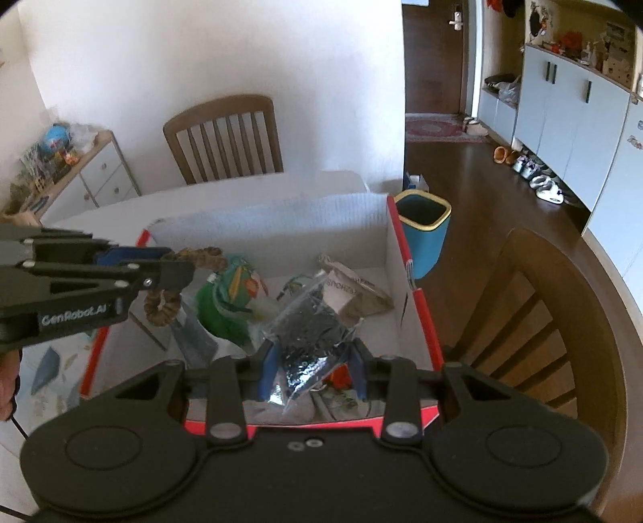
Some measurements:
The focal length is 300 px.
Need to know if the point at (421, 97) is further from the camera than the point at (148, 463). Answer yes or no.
Yes
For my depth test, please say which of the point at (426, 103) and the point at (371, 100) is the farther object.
The point at (426, 103)
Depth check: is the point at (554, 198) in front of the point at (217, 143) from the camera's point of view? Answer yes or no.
No
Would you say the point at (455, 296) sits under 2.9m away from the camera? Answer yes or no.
Yes
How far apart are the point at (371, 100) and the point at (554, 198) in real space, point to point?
1.46m
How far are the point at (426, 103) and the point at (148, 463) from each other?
3.15m
